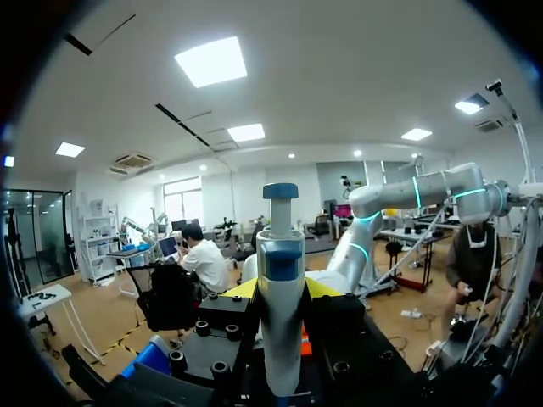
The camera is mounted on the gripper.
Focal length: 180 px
What's the spatial distance between the surface at [415, 302] and the surface at [229, 266]? In m, please.
Answer:
Approximately 3.54 m
Which sits in front relative to the camera, the surface at [246, 58] or the surface at [335, 121]?
Answer:
The surface at [246, 58]
What depth does the camera see the surface at [312, 94] at? In m, please.
Answer:
Approximately 1.98 m
How far away does the surface at [285, 125] sit from the point where this was shot? In m, please.
Answer:
Approximately 2.89 m
Which is farther away in this picture, the surface at [415, 302] or the surface at [229, 266]?
Answer:
The surface at [229, 266]
distance camera the surface at [193, 118]
In m, please.
Answer:
Approximately 2.14 m
Judging from the image, how far is the surface at [285, 125] from the surface at [193, 118]? In m, please.
Answer:
Approximately 1.56 m
